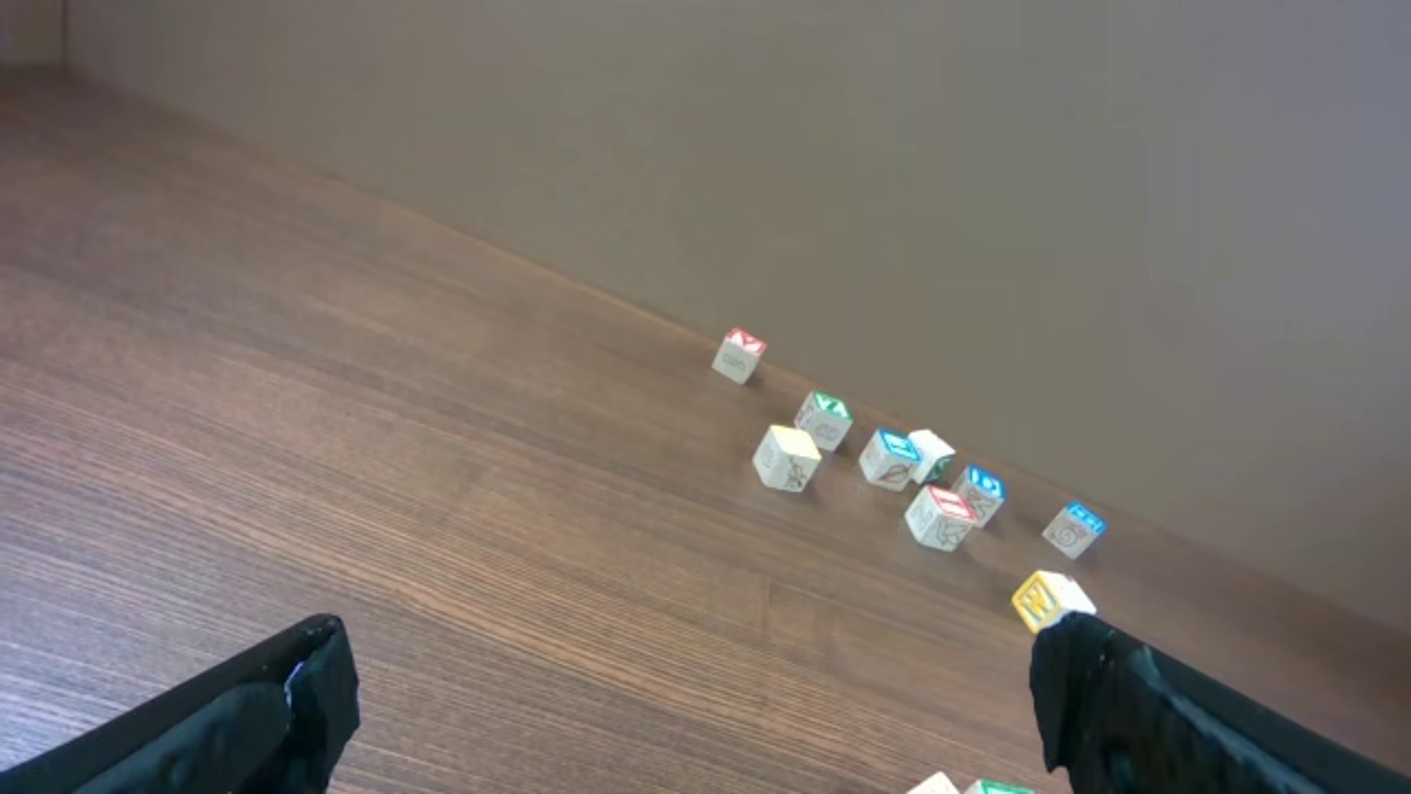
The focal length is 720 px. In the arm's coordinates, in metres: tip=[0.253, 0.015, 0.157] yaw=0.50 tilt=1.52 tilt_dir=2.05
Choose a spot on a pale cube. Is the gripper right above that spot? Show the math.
Pale cube: pixel (785, 455)
Going straight down, the gripper lands: below the picture
Error right in the picture ≈ 0.118 m
Error up in the picture ≈ 0.317 m
Picture right, in the arm's axes = (cos(yaw), sin(yaw)) = (cos(0.50), sin(0.50)) = (0.878, 0.479)
Picture up, in the arm's axes = (-sin(yaw), cos(yaw)) = (-0.479, 0.878)
Move = error right * picture right + error up * picture up = 0.118 * (0.878, 0.479) + 0.317 * (-0.479, 0.878) = (-0.048, 0.335) m
New position = tip + move = (0.253, 0.015) + (-0.048, 0.335) = (0.205, 0.350) m
Distance to move = sqrt((-0.048)^2 + 0.335^2) = 0.338 m
Lined up (within 0.02 m)? 0.338 >= 0.02, so no
